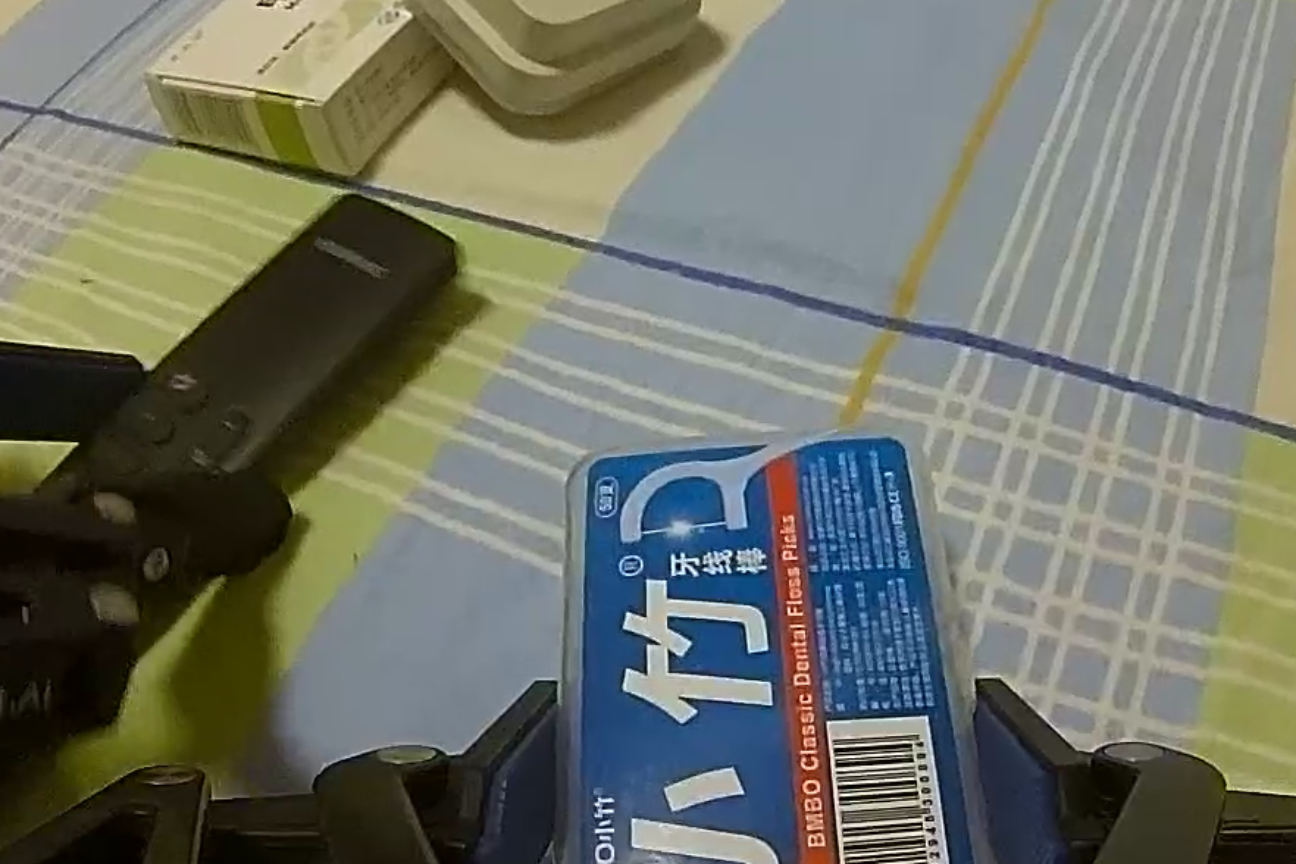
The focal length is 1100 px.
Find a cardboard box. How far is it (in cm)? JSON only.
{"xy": [307, 69], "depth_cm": 24.7}
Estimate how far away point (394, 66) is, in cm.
25.8
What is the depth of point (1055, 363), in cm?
21.0
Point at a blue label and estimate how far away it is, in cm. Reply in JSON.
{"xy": [764, 785], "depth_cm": 11.8}
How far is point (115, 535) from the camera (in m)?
0.136
